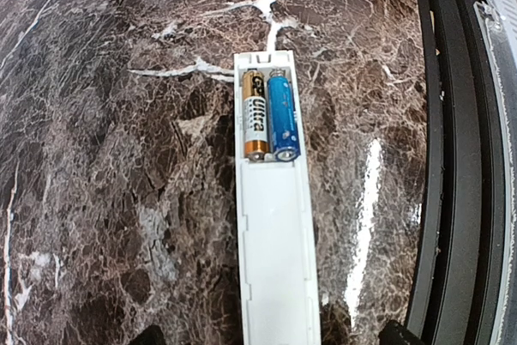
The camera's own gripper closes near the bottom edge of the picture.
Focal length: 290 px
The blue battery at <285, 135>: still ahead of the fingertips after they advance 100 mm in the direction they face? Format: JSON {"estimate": false}
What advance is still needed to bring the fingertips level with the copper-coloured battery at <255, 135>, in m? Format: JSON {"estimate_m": 0.06}
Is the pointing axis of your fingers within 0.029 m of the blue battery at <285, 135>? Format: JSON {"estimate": false}
